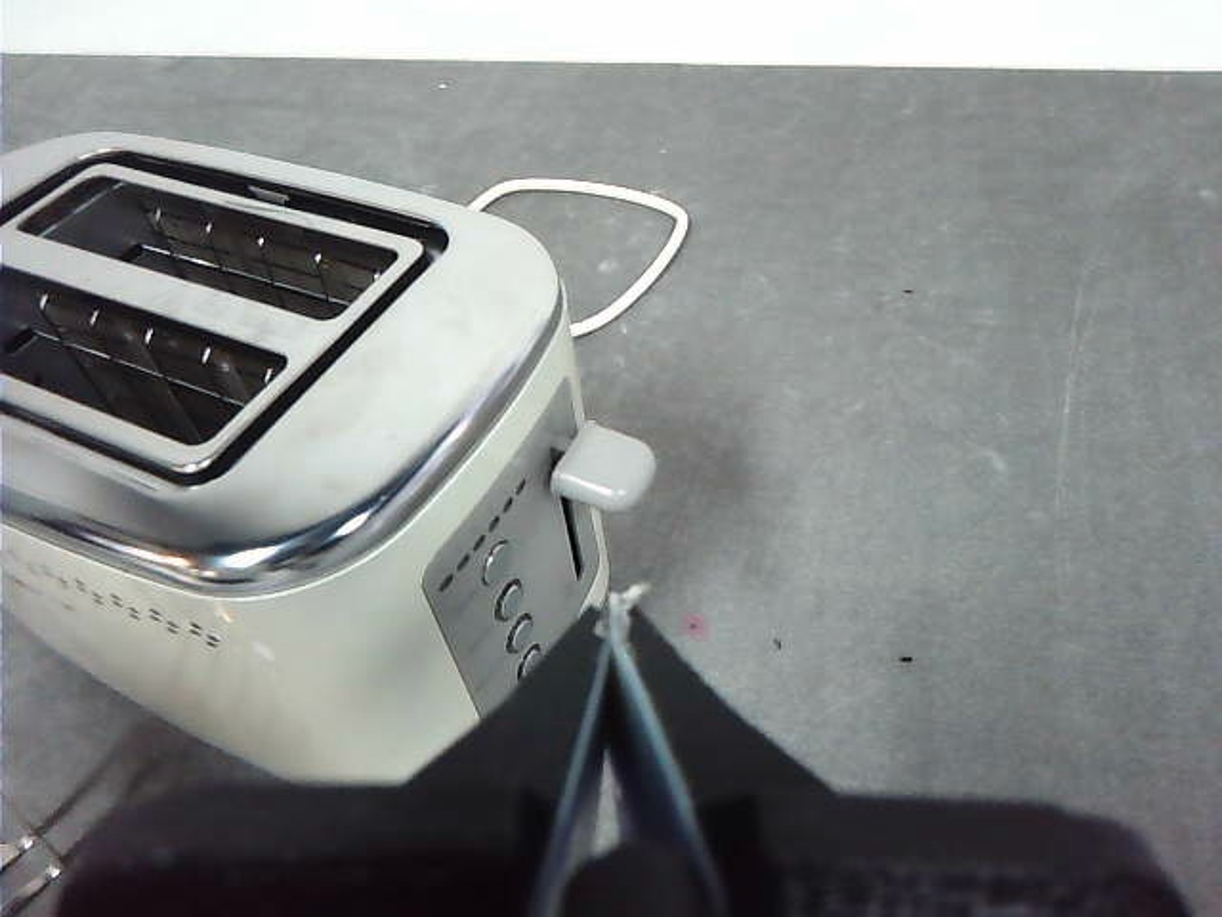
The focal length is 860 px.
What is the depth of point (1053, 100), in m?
0.64
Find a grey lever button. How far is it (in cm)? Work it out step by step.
Location: (602, 469)
Opposite edges: (564, 453), (647, 487)
Size in pixels = √((647 − 564)² + (487 − 453)²) = 90 px
Real size ≈ 2.9 cm
Distance from the camera = focal length × real size ÷ size in pixels = 860 × 2.9 ÷ 90 = 27.7 cm
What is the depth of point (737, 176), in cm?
61.3
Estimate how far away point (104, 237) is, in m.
0.32
